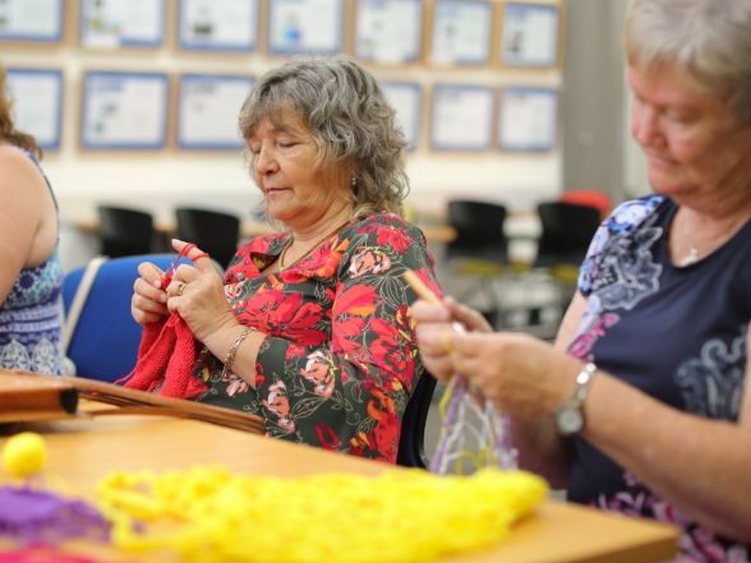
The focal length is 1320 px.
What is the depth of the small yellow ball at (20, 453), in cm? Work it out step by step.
Opposite edges: (0, 455), (47, 455)
Physical size ≈ 5.3 cm
Size in pixels = 47 − 0 = 47 px
Depth = focal length × physical size / size in pixels = 1320 × 5.3 / 47 = 148.9 cm
